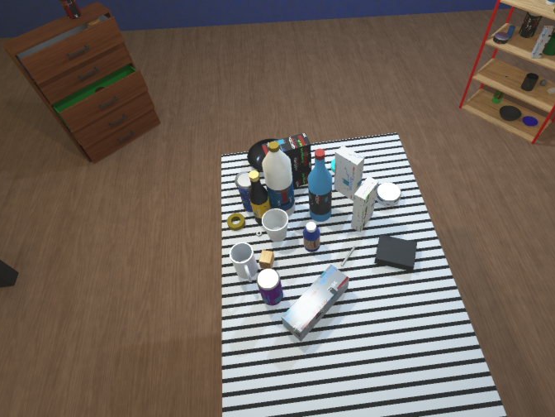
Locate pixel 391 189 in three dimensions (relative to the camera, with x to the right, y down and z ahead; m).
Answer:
(0.398, -0.068, 1.323)

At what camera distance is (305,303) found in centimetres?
107.8

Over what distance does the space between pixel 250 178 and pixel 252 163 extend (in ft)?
1.059

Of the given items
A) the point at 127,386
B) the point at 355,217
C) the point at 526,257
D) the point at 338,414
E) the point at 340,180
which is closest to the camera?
the point at 338,414

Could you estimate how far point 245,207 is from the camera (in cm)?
134.6

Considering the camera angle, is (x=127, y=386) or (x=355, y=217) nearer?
(x=355, y=217)

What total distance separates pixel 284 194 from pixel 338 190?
242 mm

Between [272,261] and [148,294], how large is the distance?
3.802 feet

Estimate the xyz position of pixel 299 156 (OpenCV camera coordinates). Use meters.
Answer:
(0.074, -0.173, 1.290)

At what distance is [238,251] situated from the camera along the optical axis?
47.29 inches

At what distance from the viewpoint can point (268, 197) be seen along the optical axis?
4.101 ft

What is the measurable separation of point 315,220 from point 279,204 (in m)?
0.141

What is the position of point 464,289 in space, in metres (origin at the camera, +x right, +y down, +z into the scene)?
(0.966, 0.420, 1.951)

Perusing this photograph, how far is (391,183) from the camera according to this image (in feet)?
4.390

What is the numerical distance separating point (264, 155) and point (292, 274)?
39.8cm

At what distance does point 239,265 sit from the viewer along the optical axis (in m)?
1.145

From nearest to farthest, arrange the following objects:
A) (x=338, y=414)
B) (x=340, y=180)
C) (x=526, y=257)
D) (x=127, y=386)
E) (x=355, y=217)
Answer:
(x=338, y=414) < (x=355, y=217) < (x=340, y=180) < (x=127, y=386) < (x=526, y=257)

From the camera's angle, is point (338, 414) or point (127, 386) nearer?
point (338, 414)

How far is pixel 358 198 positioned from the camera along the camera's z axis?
1146mm

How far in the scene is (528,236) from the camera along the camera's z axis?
208.9cm

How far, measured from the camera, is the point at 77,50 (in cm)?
222.3

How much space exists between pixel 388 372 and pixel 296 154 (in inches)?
27.90

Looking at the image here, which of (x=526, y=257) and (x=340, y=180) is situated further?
(x=526, y=257)
